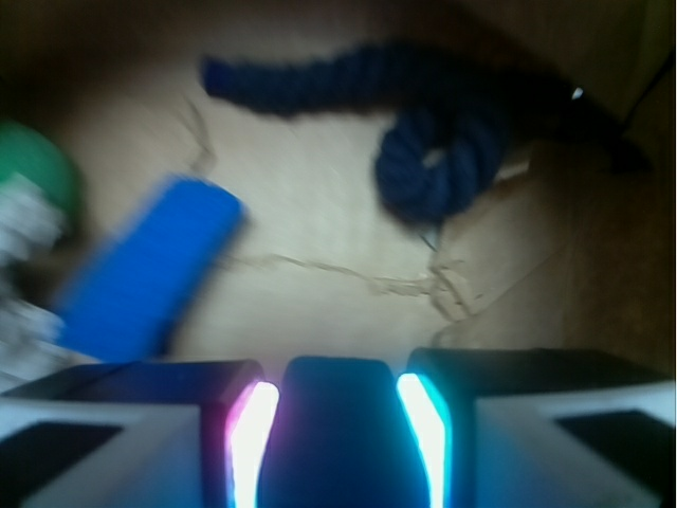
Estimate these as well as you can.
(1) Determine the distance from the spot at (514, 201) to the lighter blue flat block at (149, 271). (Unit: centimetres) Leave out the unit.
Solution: 14.1
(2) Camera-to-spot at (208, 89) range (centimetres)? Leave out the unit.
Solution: 13.7
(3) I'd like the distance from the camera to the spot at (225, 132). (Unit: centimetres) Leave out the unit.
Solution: 14.1
